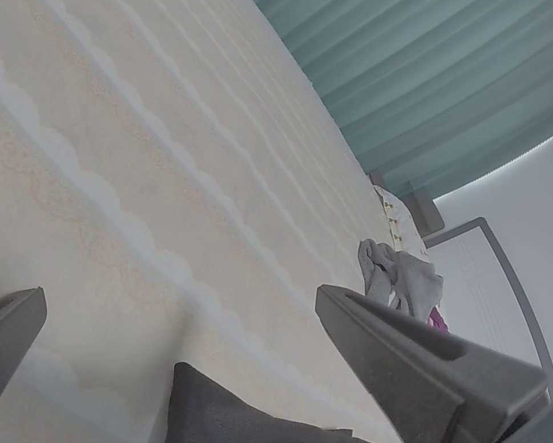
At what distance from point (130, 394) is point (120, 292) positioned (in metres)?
0.045

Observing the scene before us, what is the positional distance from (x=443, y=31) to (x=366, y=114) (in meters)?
0.565

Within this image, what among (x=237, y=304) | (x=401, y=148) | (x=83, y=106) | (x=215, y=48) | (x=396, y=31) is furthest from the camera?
(x=401, y=148)

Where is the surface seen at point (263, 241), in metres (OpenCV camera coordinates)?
(-0.011, 0.017, 0.256)

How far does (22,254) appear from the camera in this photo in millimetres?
84

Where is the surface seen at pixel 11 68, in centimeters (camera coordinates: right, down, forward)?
(-12.0, -6.7, 8.8)

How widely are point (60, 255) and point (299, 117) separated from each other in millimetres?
558

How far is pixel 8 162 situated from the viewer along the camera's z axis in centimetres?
8.4

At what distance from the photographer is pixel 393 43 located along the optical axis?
1265 millimetres

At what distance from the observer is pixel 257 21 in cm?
73.7

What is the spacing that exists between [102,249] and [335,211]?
44.4cm

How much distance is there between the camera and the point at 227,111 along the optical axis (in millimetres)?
282

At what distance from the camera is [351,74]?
54.24 inches

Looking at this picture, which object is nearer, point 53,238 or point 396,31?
point 53,238

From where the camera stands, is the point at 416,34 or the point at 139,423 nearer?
the point at 139,423

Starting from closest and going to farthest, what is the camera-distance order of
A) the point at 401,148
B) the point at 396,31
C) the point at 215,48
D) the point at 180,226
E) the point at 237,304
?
the point at 180,226 < the point at 237,304 < the point at 215,48 < the point at 396,31 < the point at 401,148

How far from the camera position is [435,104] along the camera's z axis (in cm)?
145.6

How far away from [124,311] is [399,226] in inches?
50.52

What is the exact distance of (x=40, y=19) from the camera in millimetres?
106

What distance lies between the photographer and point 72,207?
108 millimetres

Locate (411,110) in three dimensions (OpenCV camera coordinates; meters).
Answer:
(0.729, -0.535, 1.487)

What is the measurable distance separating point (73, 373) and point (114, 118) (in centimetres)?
13.2

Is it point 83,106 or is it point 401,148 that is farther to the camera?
point 401,148
